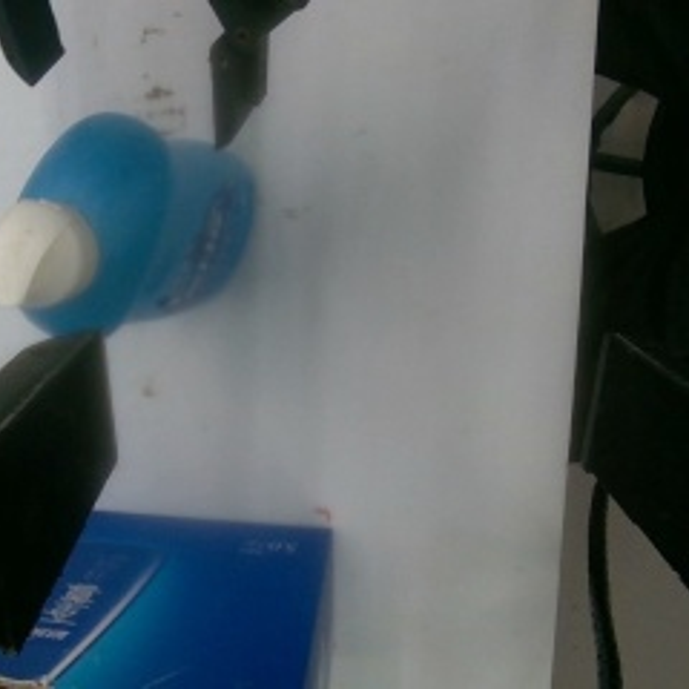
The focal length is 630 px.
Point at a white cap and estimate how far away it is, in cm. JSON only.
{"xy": [38, 271], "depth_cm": 18.8}
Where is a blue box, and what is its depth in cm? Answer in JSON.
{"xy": [188, 604], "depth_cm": 32.4}
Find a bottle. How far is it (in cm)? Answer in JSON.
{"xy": [119, 236], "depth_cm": 20.9}
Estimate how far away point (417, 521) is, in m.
0.391
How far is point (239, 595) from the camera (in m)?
0.332
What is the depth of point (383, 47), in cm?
33.8
